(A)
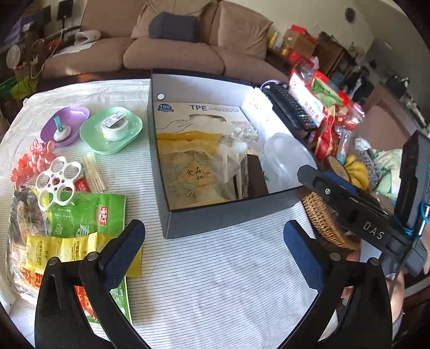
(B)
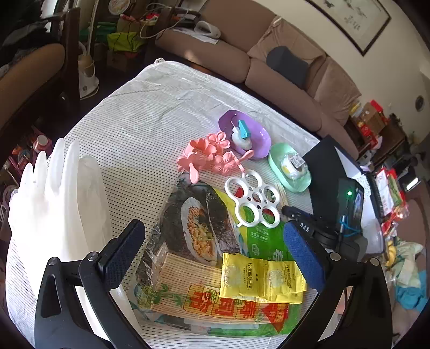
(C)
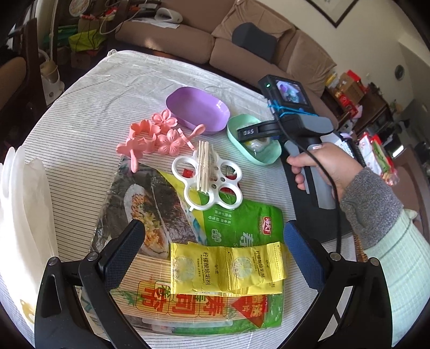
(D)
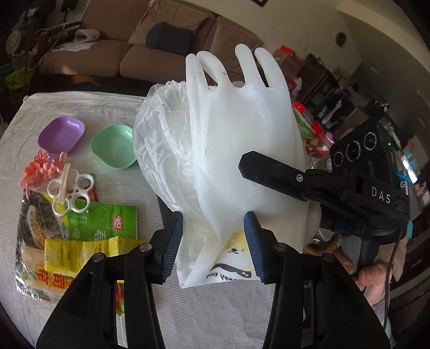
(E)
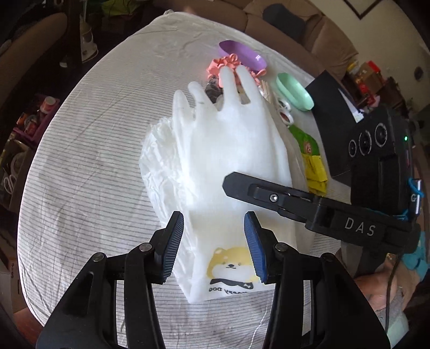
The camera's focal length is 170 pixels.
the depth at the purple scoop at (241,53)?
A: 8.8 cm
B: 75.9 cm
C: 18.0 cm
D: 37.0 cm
D

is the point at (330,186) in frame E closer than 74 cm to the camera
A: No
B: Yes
B

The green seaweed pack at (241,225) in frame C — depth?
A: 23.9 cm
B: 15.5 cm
A

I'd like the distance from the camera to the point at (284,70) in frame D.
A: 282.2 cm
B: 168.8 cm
B

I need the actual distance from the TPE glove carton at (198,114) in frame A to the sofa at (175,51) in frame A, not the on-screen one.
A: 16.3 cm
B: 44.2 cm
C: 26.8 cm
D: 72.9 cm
D

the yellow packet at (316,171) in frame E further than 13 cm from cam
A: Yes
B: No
A

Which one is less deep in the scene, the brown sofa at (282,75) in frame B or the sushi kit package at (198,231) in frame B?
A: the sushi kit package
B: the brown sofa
A

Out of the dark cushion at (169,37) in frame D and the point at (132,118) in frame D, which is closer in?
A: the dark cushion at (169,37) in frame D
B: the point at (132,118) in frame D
B

